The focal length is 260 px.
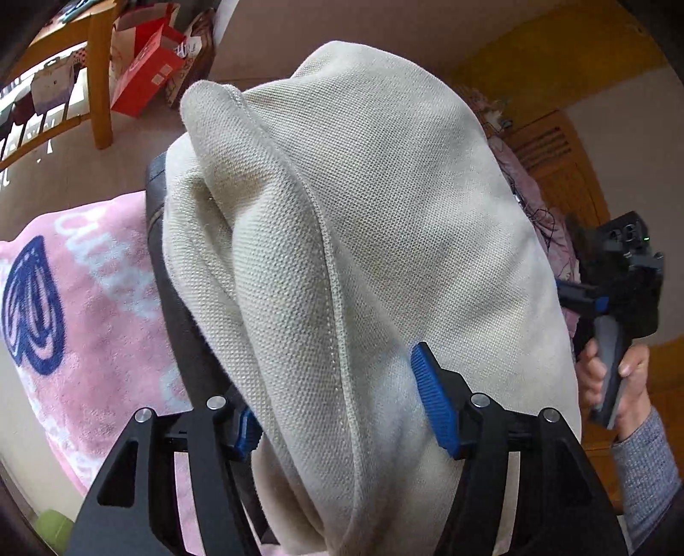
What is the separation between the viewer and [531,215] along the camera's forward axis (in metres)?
0.991

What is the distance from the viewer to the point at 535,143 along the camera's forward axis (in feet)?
3.815

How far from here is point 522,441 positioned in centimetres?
6.0

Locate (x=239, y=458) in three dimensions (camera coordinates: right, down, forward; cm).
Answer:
(-3.2, 5.4, 6.2)

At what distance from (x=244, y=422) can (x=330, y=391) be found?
0.031 meters

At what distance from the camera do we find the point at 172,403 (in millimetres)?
140

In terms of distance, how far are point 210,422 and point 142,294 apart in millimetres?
133

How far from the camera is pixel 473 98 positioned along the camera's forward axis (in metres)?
1.102

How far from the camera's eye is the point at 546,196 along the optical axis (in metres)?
1.244

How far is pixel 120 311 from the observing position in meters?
0.130

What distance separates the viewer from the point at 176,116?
62.4 cm

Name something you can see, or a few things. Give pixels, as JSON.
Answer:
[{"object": "cream knit garment", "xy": [364, 222]}, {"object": "wooden table", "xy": [98, 76]}, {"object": "pink blanket", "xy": [86, 308]}]

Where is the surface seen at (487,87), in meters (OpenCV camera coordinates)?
(0.956, -1.296, 1.188)

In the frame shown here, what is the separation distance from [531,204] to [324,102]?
1.288 m

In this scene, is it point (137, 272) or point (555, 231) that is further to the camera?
point (555, 231)

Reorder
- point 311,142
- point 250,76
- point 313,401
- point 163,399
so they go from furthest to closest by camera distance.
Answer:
1. point 250,76
2. point 163,399
3. point 311,142
4. point 313,401

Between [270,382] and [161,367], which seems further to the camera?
[161,367]
